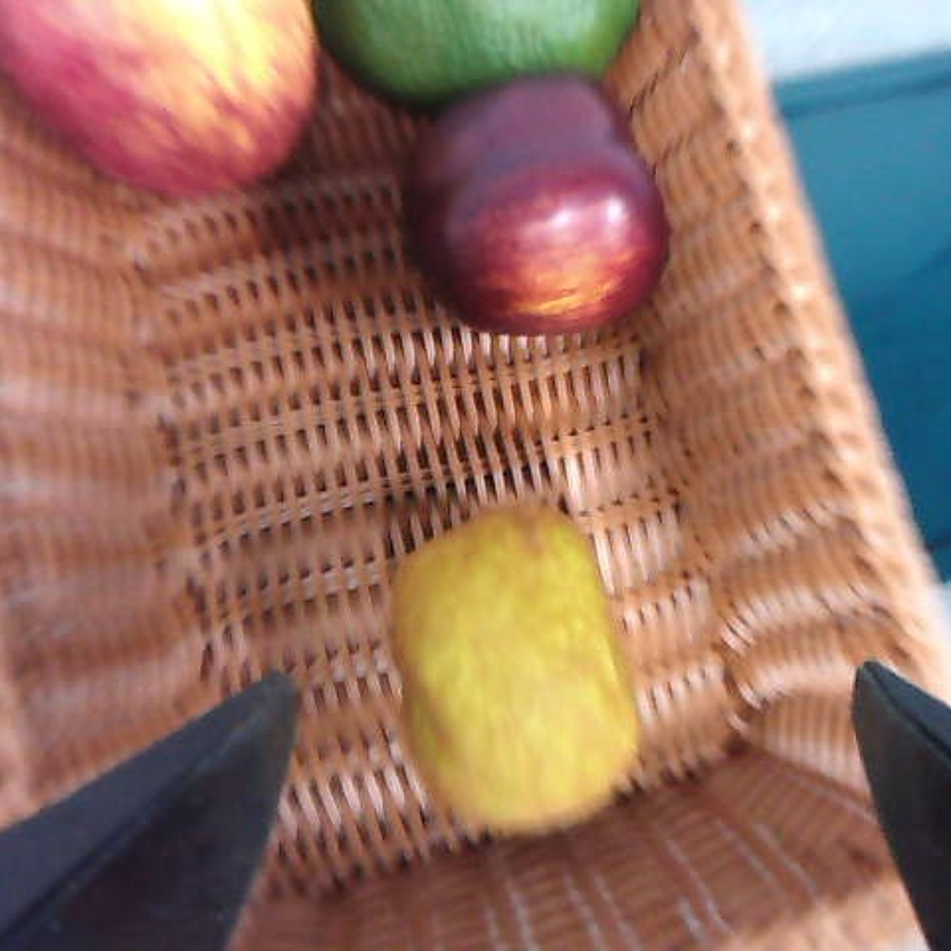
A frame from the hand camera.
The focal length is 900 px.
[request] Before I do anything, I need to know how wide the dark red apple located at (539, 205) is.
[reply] 6.0 centimetres
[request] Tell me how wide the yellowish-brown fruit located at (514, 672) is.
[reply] 4.8 centimetres
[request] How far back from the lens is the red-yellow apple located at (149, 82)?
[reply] 19.4 centimetres
